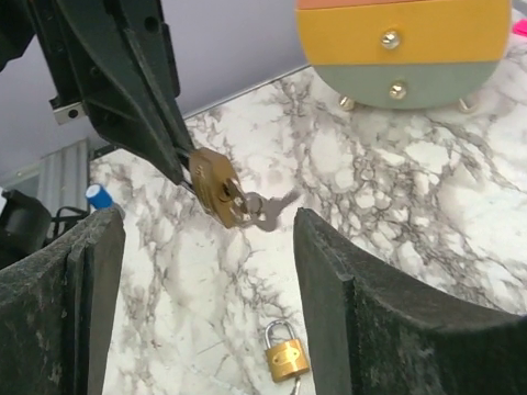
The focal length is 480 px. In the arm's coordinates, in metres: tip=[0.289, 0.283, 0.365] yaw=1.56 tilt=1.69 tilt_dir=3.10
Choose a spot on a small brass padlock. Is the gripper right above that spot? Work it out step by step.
Small brass padlock: pixel (288, 362)
Going straight down, the gripper lands: below the picture
Gap right in the picture ~ -0.039 m
Gap up in the picture ~ 0.102 m
Picture right, in the arm's axes = (cos(yaw), sin(yaw)) = (cos(1.56), sin(1.56)) = (0.011, 1.000)
Picture up, in the arm's axes = (-sin(yaw), cos(yaw)) = (-1.000, 0.011)
Move = gap right * picture right + gap up * picture up = -0.039 * (0.011, 1.000) + 0.102 * (-1.000, 0.011) = (-0.102, -0.038) m
Goal = tip + move = (0.289, 0.283) + (-0.102, -0.038) = (0.187, 0.245) m
Length of the move = sqrt((-0.102)**2 + (-0.038)**2) = 0.109 m
Lined up (within 0.02 m)? 0.109 >= 0.02, so no
